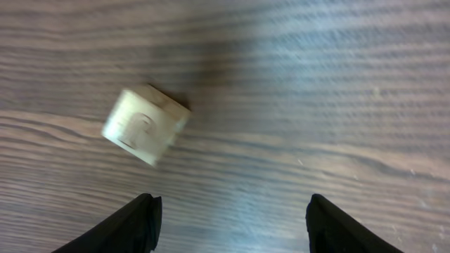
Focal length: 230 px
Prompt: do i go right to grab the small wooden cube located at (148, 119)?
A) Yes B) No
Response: B

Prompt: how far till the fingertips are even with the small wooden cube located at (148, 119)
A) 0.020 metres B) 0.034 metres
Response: B

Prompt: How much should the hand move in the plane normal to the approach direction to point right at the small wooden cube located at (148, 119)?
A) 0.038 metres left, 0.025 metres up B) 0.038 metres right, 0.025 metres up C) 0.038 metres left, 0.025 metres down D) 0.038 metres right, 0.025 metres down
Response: A

